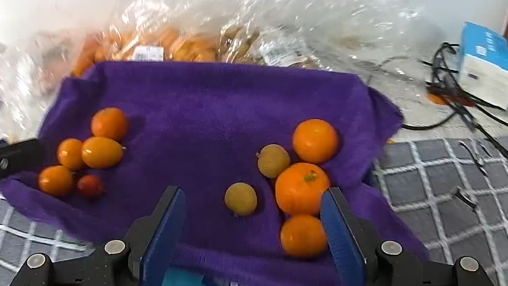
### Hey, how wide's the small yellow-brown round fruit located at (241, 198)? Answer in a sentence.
I'd estimate 1.0 inches.

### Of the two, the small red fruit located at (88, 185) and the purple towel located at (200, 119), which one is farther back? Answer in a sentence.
The farther one is the purple towel.

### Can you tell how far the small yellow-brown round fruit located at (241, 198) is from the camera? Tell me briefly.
Close to 8.1 inches.

